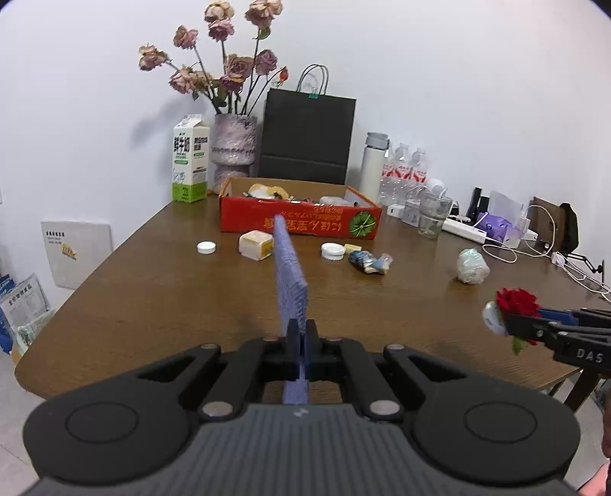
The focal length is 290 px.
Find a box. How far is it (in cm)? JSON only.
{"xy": [302, 223], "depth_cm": 55.0}
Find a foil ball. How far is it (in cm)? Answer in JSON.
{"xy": [472, 266], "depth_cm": 43.2}
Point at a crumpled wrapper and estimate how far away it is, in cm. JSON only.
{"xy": [369, 262], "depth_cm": 43.9}
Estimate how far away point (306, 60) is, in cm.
73.3
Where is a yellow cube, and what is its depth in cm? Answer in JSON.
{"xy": [256, 245], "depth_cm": 43.6}
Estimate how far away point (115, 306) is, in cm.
28.6
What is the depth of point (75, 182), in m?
0.81
